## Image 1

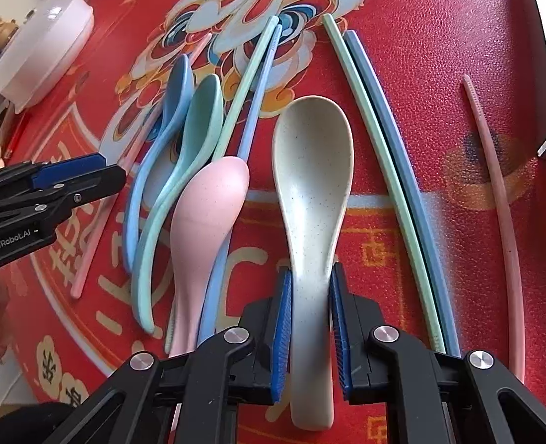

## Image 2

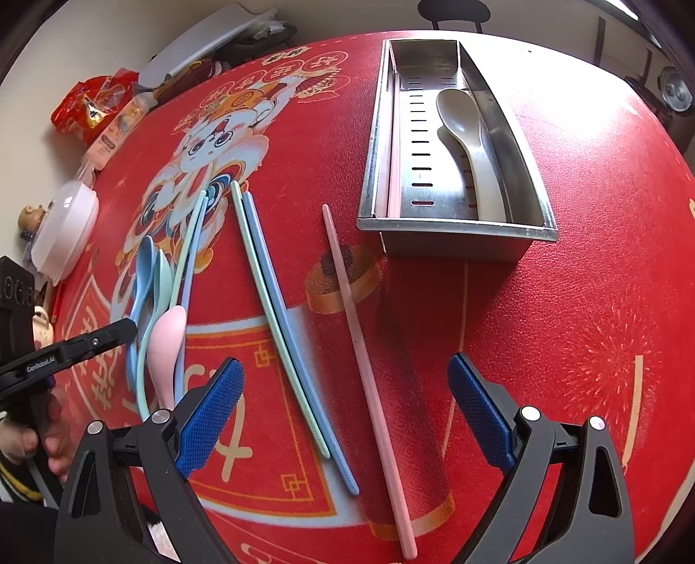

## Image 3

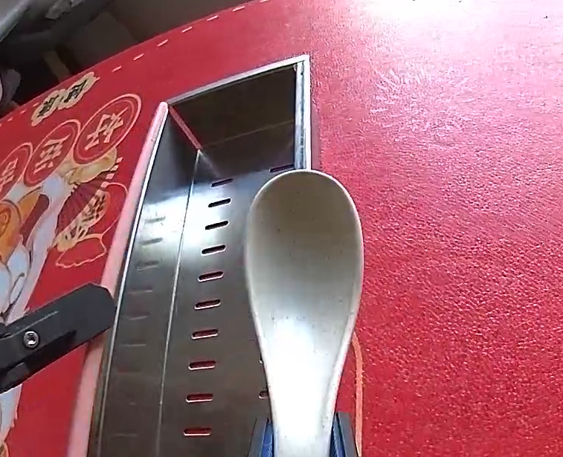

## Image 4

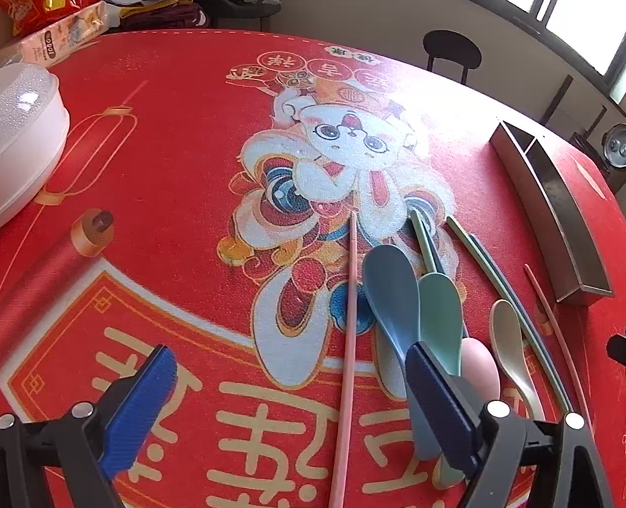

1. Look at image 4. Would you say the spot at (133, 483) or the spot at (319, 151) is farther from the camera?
the spot at (319, 151)
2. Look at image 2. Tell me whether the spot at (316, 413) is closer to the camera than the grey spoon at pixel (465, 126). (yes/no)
yes
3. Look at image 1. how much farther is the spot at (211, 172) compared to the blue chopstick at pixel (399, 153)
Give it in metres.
0.022 metres
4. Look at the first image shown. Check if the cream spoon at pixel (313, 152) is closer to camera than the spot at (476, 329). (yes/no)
no
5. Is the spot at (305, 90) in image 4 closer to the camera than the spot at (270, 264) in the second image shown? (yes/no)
no
